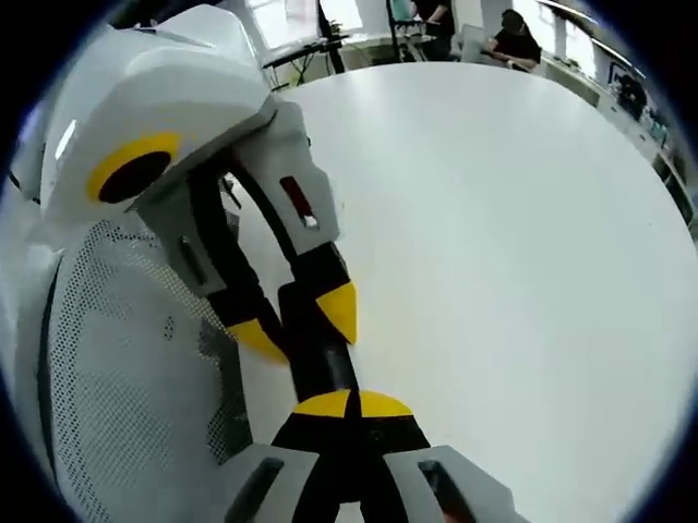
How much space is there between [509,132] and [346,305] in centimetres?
32.8

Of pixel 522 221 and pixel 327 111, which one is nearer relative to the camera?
pixel 522 221

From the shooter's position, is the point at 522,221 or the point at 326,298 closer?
the point at 326,298

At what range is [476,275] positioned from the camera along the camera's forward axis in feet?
0.50

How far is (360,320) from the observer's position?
0.514 feet

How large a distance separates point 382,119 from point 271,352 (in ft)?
1.05

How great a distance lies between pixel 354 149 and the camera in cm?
24.2

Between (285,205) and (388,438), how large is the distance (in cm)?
10.1

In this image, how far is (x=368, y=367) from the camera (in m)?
0.14

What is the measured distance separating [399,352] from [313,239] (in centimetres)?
9.0

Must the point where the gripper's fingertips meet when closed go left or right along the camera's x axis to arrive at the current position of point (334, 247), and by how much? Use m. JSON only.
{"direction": "left", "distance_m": 0.019}

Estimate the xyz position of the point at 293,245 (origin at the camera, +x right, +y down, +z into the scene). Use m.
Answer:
(-0.026, -0.016, 0.105)

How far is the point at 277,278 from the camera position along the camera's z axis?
0.609 ft

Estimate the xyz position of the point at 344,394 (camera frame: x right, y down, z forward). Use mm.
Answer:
(-3, 56, 102)

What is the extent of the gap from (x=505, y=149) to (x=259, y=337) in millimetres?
322

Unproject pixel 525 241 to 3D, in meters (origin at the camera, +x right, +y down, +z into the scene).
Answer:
(0.147, -0.032, 0.152)

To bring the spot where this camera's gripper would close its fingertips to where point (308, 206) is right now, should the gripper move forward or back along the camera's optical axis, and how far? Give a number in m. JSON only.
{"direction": "back", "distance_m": 0.030}

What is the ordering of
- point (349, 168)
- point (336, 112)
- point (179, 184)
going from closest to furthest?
point (179, 184), point (349, 168), point (336, 112)

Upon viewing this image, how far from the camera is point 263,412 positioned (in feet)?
0.46

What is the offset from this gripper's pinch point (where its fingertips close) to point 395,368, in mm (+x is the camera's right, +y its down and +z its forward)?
(17, 2, 10)

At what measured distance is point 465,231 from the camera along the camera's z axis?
16.8cm

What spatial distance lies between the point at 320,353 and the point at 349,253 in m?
0.08

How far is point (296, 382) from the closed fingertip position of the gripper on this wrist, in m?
0.05

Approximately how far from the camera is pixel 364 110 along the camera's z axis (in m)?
0.29

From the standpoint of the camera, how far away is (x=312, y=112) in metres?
0.33

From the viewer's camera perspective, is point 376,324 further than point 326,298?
Yes

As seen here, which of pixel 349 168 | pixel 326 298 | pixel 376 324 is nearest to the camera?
pixel 326 298
